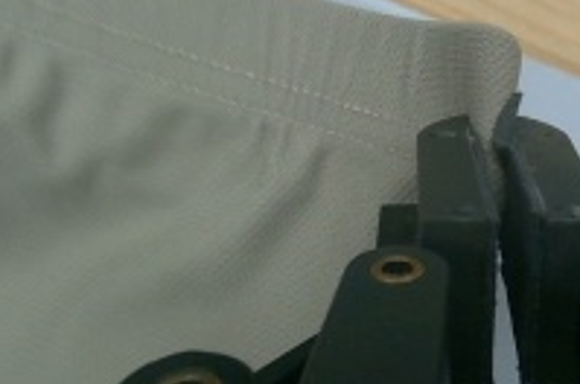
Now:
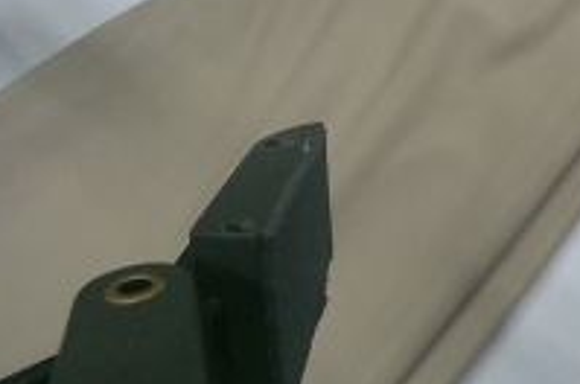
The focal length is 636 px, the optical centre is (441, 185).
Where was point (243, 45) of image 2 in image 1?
out of view
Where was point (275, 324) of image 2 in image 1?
on the gripper
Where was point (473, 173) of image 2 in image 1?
out of view
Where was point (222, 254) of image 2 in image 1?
on the gripper
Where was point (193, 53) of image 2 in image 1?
out of view
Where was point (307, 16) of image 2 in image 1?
out of view
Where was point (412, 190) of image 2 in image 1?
out of view
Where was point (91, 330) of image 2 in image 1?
on the gripper
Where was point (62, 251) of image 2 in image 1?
out of view
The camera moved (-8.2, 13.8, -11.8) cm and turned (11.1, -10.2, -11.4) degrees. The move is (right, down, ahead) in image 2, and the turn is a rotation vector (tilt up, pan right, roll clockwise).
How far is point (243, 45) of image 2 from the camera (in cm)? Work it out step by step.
In image 1: out of view, so can't triangulate
Depth ~ 21.7 cm
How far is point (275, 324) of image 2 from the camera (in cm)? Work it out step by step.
In image 1: it moves with the camera, so can't triangulate
Depth ~ 7.4 cm
